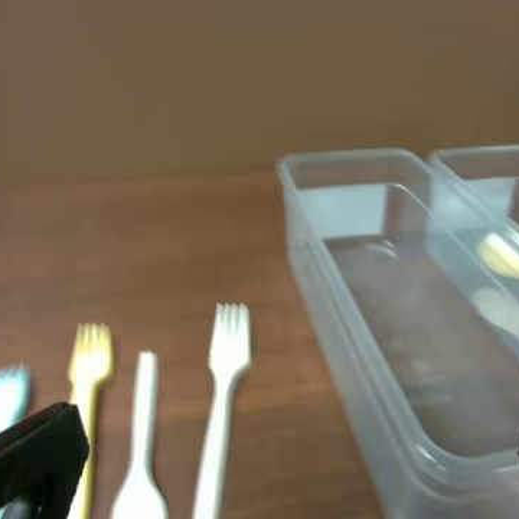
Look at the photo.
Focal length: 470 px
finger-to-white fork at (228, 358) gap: 26.6 cm
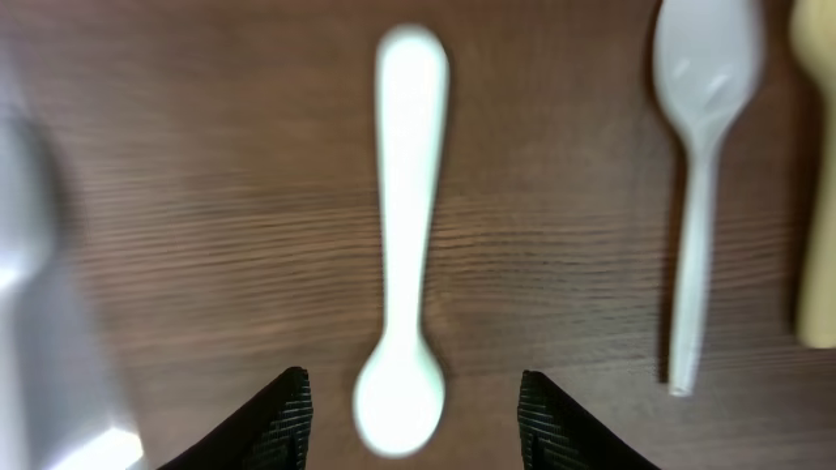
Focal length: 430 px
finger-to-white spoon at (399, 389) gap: 7.7 cm
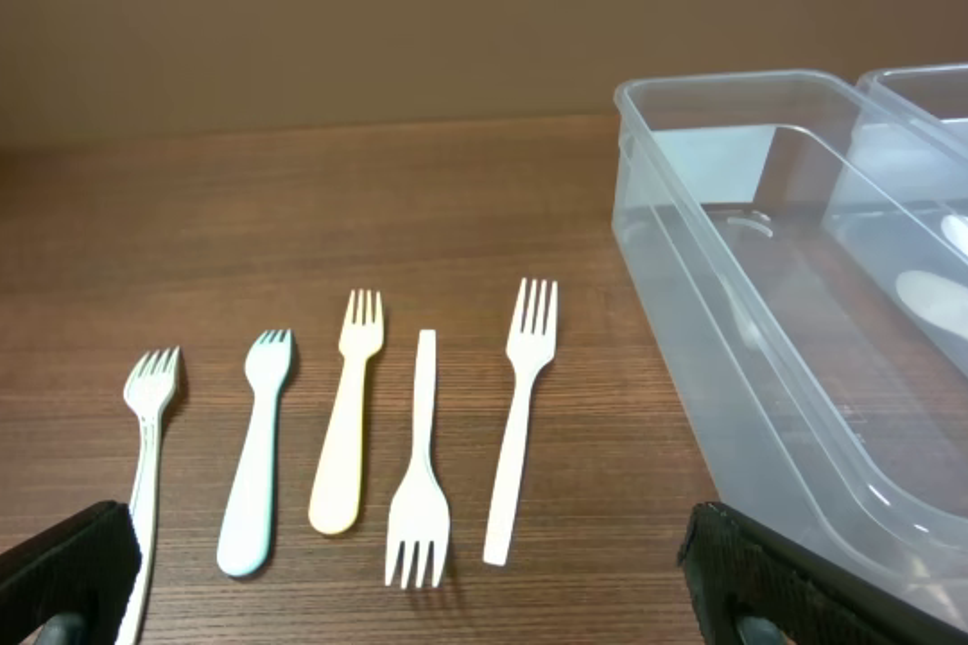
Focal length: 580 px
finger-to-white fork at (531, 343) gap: 25.1 cm
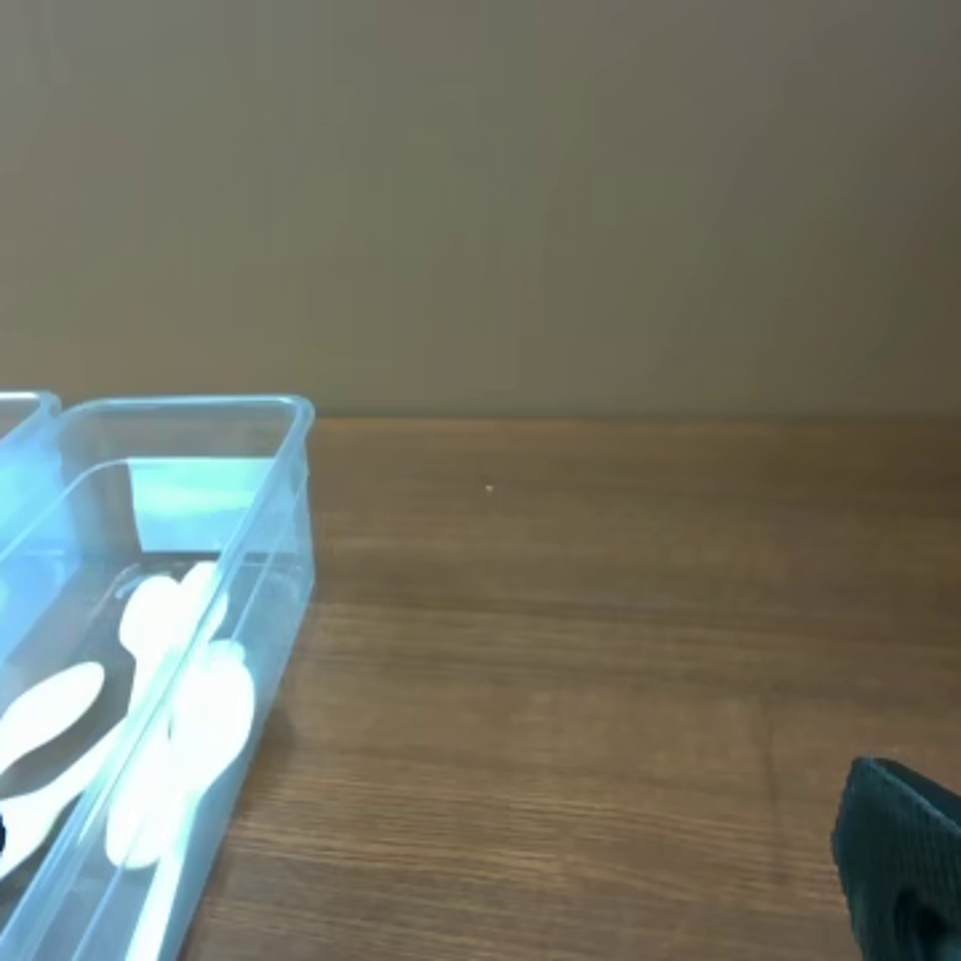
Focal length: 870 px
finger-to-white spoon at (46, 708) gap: 33.4 cm
